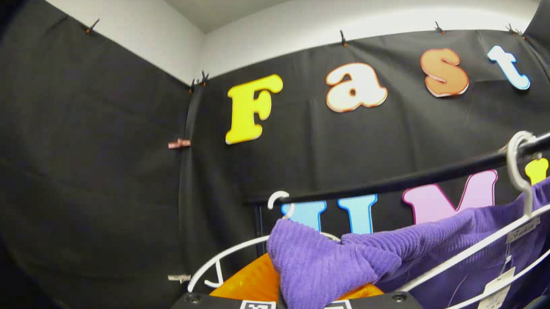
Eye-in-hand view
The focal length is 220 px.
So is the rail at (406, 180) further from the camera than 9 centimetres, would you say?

yes

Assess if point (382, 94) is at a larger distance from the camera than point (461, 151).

yes

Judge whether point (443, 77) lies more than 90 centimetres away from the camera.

no

